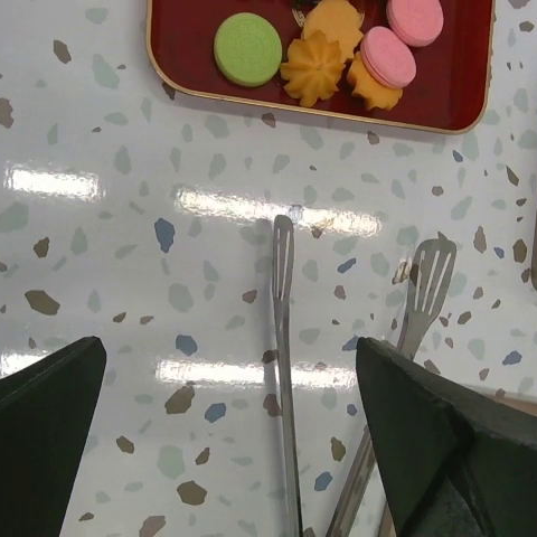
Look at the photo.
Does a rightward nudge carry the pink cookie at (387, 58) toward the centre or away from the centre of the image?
away from the centre
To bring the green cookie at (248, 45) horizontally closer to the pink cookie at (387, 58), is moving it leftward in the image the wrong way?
yes
